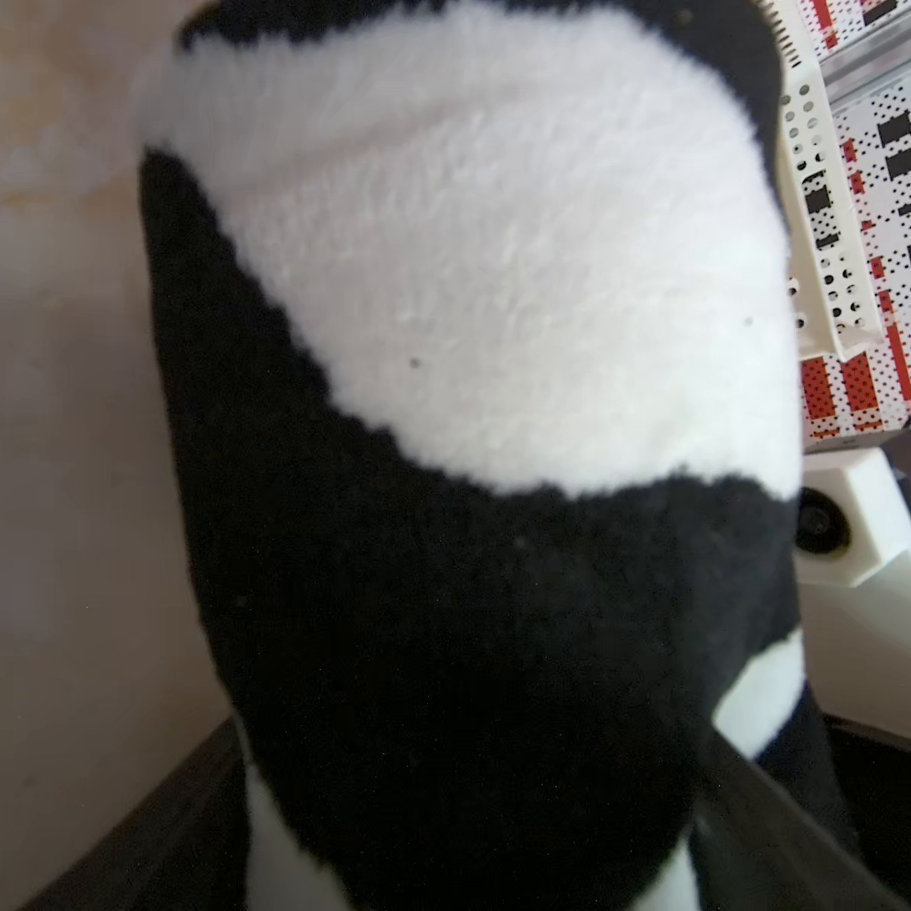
how far to strafe and how far to raise or lower to aim at the plush seen at (464, 229)
(Unit: inches) Use signs: + is right and up. -> [+0.0, +3.3]
Estimate depth: the plush seen at (464, 229). (Unit: inches) -> 2.2
